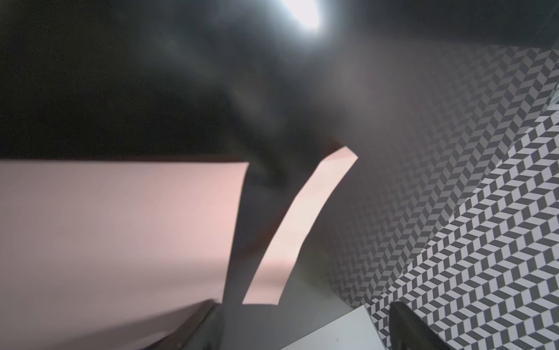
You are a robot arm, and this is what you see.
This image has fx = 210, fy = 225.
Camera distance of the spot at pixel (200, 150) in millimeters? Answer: 67mm.
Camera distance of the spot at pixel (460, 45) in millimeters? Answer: 116mm.
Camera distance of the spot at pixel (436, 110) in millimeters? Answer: 144mm.
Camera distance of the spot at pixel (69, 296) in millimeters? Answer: 65mm.
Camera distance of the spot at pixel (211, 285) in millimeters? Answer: 105mm.
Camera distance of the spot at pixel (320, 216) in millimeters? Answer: 129mm.
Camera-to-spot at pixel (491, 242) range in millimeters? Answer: 464mm.
